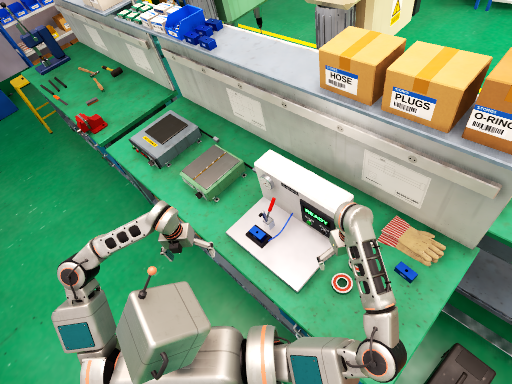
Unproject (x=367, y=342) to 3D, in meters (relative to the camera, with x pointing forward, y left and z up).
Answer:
(0.753, -0.267, -0.361)

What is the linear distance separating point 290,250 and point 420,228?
60.4 cm

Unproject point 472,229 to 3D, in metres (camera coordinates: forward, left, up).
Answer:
(1.261, -0.869, -0.150)

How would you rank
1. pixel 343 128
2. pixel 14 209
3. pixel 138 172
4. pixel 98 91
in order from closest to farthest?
1. pixel 343 128
2. pixel 138 172
3. pixel 98 91
4. pixel 14 209

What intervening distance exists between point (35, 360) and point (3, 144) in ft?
10.448

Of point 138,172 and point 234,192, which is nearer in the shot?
point 234,192

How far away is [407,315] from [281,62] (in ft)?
3.636

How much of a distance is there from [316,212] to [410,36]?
367.6cm

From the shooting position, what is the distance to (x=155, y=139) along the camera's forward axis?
2.055m

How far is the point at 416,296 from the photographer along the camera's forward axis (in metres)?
1.270

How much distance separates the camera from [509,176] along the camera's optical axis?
1.003m

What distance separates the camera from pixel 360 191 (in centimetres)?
163.1

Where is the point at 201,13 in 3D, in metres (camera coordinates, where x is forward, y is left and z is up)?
(1.517, 0.263, 0.862)

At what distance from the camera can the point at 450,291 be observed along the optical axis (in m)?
1.257

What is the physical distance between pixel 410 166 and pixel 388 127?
19.2 centimetres

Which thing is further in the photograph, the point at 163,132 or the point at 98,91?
the point at 98,91

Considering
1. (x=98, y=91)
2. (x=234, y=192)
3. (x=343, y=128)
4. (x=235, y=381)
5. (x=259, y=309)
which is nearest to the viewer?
(x=235, y=381)

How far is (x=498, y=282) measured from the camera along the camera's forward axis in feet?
5.958

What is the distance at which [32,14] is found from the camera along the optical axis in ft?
14.300

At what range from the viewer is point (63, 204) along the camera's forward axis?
3241 mm

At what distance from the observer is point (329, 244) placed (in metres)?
1.449

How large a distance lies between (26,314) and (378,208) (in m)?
2.791

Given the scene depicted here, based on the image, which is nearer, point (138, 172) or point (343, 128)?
point (343, 128)
